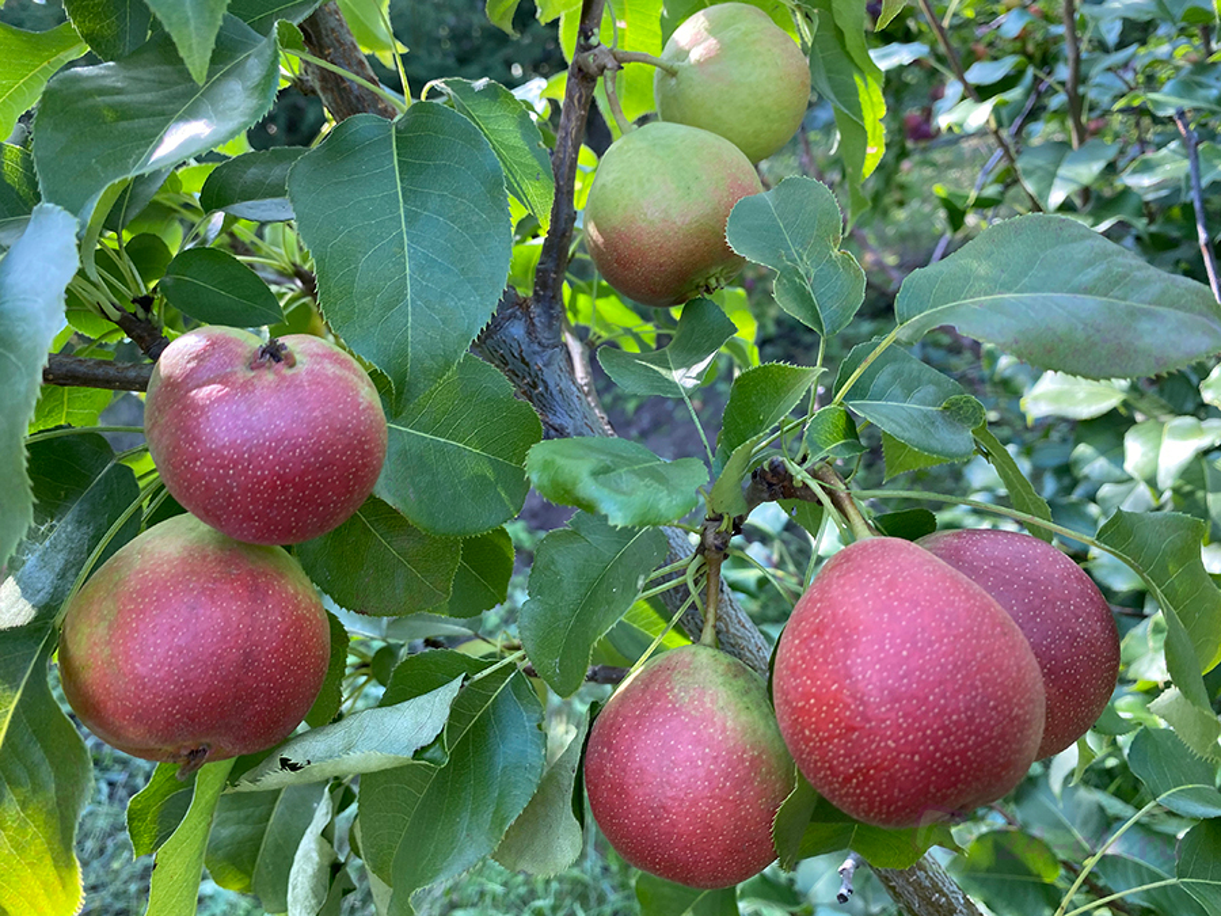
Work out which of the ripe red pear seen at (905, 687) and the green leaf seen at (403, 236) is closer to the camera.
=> The ripe red pear
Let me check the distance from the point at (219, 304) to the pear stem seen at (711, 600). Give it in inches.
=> 7.2 inches
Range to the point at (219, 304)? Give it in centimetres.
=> 43.6 centimetres
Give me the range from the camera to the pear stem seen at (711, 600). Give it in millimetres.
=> 424 millimetres
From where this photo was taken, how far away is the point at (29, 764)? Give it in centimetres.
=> 39.1 centimetres
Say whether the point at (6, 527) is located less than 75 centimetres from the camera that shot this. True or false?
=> True
